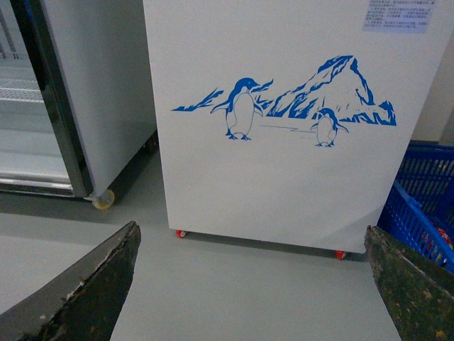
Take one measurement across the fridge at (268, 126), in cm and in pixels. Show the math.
True size ≈ 48.6 cm
Edges: (157, 126), (414, 126)
Size in pixels = 414 − 157 = 257 px
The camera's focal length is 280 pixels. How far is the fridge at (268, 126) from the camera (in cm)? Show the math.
Depth = focal length × true size ÷ size in pixels = 280 × 48.6 ÷ 257 = 52.9 cm
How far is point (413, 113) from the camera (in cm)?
48.8
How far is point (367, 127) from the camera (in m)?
0.515
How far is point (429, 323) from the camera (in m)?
0.072
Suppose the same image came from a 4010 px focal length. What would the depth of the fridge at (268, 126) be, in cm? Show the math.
Depth = focal length × true size ÷ size in pixels = 4010 × 48.6 ÷ 257 = 758.3 cm
